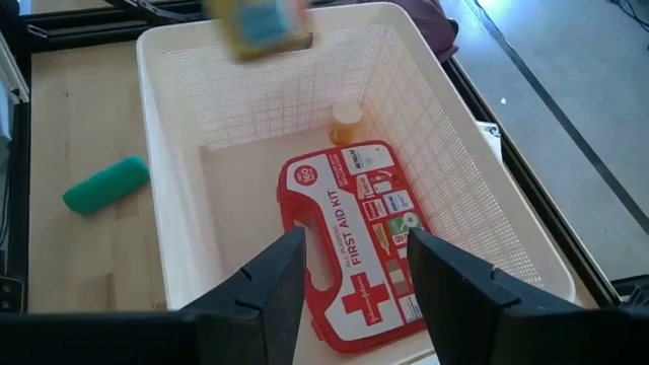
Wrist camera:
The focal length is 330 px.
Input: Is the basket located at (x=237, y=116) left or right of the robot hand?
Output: Left
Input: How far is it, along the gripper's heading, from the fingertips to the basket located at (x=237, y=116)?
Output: Roughly 14.3in
